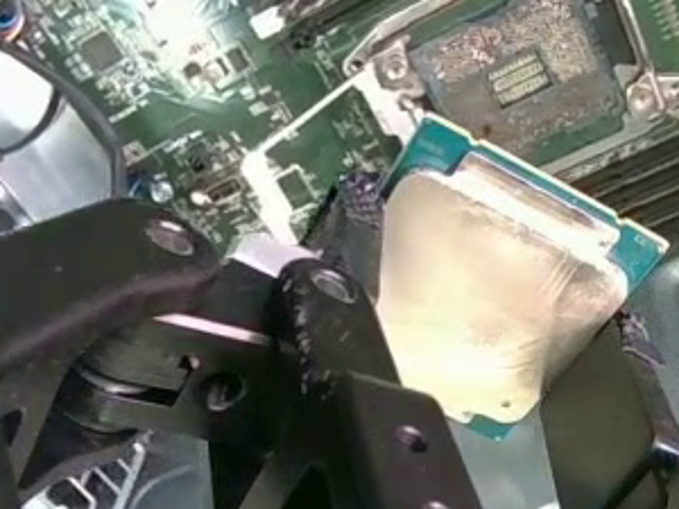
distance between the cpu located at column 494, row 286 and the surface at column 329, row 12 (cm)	17.9
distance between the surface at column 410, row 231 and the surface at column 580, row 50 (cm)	18.3
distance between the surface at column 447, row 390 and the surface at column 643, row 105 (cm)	18.4
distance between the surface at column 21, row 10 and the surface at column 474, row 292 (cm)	21.1
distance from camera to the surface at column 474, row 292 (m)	0.145
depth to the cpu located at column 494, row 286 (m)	0.145
